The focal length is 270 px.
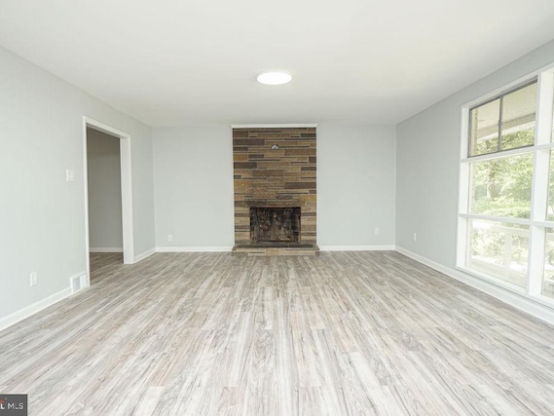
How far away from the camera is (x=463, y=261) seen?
363 centimetres

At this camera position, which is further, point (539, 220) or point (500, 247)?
point (500, 247)

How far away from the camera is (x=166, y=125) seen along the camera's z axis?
5.19 metres

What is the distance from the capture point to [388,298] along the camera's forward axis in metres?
2.95

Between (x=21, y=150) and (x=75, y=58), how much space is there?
39.4 inches

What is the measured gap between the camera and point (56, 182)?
288 centimetres

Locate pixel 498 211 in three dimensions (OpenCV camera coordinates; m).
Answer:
(2.54, 0.04, 3.15)

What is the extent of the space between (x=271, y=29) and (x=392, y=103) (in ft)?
8.66

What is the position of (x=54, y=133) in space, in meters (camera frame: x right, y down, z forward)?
(-2.40, -0.80, 2.85)

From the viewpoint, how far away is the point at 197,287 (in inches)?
130

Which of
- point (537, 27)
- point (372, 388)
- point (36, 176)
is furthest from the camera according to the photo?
point (36, 176)

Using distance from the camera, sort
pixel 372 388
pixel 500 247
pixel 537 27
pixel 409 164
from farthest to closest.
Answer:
pixel 409 164
pixel 500 247
pixel 537 27
pixel 372 388

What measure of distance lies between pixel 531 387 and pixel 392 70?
9.40ft

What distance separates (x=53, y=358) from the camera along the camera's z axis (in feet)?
6.08

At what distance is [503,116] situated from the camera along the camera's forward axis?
3.07 meters

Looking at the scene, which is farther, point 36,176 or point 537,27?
point 36,176

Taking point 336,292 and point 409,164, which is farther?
point 409,164

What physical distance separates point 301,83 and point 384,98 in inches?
54.7

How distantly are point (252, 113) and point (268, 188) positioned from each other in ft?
4.91

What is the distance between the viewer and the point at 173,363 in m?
1.79

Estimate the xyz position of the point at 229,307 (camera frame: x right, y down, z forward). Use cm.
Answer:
(-49, 100, 271)

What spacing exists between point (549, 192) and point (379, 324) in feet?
6.70

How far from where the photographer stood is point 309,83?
10.6ft
